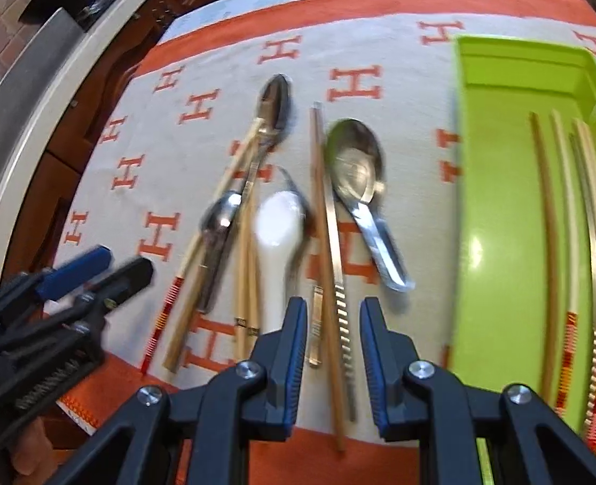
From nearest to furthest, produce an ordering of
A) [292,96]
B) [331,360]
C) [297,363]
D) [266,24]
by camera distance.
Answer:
1. [297,363]
2. [331,360]
3. [292,96]
4. [266,24]

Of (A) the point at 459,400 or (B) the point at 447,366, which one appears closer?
(A) the point at 459,400

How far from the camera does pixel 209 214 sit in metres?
0.249

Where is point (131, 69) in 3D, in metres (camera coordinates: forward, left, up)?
(0.519, 0.340, 0.330)

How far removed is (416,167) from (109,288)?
20.2 centimetres

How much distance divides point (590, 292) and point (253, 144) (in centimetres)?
27.7

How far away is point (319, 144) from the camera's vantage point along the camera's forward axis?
228mm

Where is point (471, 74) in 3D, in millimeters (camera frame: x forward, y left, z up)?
(201, -132, 129)

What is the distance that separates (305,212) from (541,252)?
156mm

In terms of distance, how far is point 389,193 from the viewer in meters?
0.211

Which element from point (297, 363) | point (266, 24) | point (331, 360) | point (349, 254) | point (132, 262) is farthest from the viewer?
point (266, 24)

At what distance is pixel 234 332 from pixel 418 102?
219 millimetres

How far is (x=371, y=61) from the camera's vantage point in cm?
25.9

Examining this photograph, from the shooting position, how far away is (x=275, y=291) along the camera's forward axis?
0.208 metres

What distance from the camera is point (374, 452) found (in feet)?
0.521

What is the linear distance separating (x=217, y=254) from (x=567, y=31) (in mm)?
400

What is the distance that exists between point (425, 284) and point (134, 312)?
23.9 cm

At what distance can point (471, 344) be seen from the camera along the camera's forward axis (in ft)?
0.522

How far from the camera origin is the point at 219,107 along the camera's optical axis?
0.311 m

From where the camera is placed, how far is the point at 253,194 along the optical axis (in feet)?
0.828

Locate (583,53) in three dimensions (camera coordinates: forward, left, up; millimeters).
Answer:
(139, -208, 137)

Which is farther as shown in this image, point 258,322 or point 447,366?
point 258,322

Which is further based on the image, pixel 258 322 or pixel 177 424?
pixel 258 322
